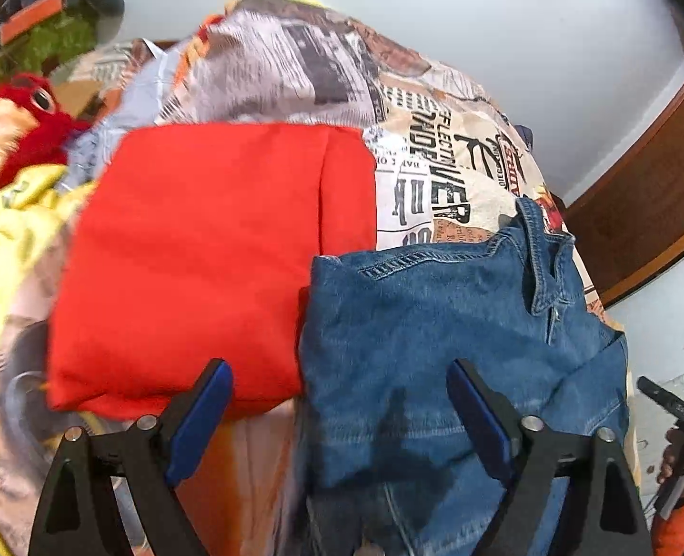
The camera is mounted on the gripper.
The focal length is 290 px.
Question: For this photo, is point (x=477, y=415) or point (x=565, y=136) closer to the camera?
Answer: I'd say point (x=477, y=415).

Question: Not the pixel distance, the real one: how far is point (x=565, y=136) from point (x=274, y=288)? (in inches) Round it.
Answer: I get 78 inches.

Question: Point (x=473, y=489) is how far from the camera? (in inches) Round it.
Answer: It's about 5 inches away.

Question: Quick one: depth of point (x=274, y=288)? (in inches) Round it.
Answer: Around 7 inches.

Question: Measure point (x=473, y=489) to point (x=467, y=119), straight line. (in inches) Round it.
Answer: The distance is about 20 inches.

